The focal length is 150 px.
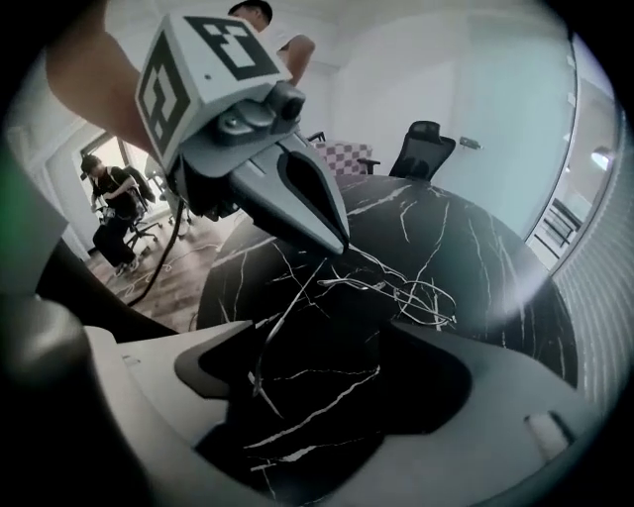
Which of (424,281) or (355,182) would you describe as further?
(355,182)

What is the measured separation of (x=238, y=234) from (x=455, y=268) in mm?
358

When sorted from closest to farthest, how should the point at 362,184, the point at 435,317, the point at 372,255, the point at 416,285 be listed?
the point at 435,317, the point at 416,285, the point at 372,255, the point at 362,184

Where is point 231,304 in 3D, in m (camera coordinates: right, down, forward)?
(-0.094, 0.059, 0.146)

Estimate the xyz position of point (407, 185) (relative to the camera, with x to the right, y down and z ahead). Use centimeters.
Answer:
(31.4, -22.6, 44.6)

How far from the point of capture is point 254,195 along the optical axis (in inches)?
3.92

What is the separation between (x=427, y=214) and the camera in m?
0.294

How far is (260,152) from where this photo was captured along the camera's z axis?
10.3cm

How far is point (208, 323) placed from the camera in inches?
5.03

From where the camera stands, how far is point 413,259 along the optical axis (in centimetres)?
19.0

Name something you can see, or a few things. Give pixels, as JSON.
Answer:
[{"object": "person", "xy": [114, 199]}, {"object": "black marble table", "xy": [485, 249]}, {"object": "glasses", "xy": [282, 318]}]

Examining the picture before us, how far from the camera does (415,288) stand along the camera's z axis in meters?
0.155

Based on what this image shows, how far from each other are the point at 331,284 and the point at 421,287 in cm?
11.0

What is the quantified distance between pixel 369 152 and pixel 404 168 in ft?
1.286

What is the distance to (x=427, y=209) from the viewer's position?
31.3cm

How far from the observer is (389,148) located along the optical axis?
1.587 m

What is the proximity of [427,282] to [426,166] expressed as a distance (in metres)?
1.404

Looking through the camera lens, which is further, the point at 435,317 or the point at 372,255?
the point at 372,255
